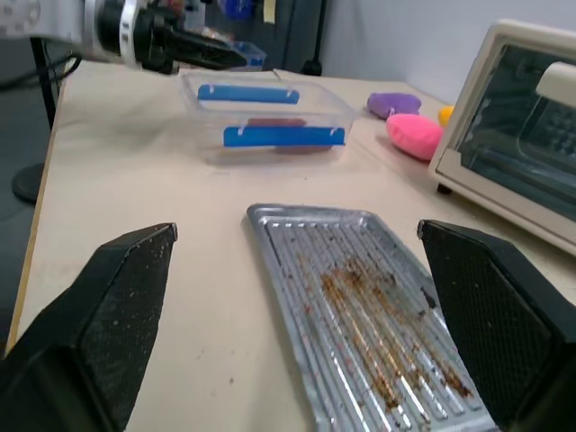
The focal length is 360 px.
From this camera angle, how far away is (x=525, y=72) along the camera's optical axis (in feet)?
1.160

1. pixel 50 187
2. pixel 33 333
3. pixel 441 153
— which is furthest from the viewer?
pixel 441 153

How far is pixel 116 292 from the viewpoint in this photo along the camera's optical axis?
0.065 meters

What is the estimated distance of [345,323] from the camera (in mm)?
241

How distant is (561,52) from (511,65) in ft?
0.131

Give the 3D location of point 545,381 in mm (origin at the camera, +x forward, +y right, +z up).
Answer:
(58, 43, -27)

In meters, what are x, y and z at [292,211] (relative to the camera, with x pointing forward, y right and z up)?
(0.327, 0.008, 0.004)

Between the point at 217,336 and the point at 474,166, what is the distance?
13.66 inches

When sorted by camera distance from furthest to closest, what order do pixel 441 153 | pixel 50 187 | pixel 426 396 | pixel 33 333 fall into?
pixel 441 153 → pixel 50 187 → pixel 426 396 → pixel 33 333

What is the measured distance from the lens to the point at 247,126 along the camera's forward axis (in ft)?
1.204

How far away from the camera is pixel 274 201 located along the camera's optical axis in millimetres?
366

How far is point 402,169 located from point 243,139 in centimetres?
23.3

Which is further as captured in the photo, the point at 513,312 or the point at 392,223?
the point at 392,223

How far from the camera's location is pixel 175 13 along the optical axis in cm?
32.5

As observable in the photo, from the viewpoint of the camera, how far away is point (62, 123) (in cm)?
40.5

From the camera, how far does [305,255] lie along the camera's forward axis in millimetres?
293

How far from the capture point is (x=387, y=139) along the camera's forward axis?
1.874 feet

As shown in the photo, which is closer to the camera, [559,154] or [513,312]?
[513,312]

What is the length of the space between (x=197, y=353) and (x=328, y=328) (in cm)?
8.4

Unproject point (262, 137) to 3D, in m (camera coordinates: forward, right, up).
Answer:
(0.383, -0.022, 0.083)

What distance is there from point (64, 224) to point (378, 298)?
24.4cm

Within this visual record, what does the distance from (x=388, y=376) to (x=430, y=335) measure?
0.169 feet

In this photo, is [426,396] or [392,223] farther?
[392,223]
